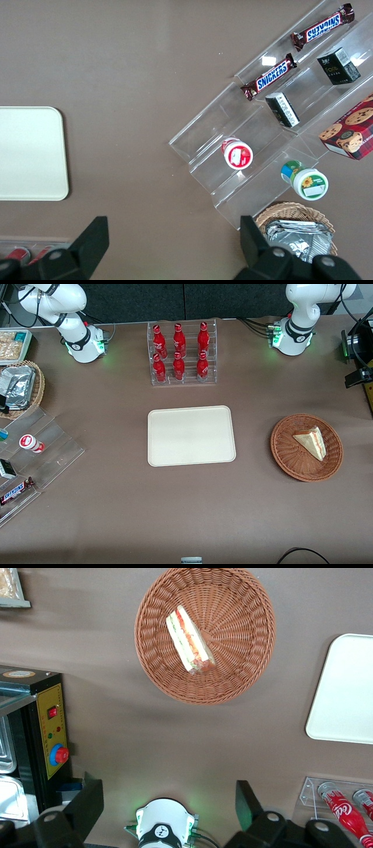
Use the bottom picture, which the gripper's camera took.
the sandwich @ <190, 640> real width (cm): 6
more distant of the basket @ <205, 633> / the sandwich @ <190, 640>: basket
